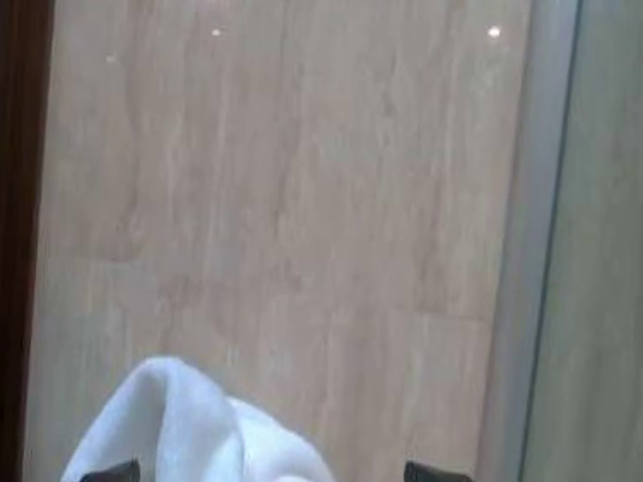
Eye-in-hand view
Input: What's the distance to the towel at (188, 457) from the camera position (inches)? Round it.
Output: 16 in
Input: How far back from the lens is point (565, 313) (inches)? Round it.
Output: 25 in
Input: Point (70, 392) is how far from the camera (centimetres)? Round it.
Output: 57 cm
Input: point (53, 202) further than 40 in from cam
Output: no
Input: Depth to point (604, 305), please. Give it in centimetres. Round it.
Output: 64 cm
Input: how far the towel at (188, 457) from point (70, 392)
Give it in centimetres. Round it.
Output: 23 cm
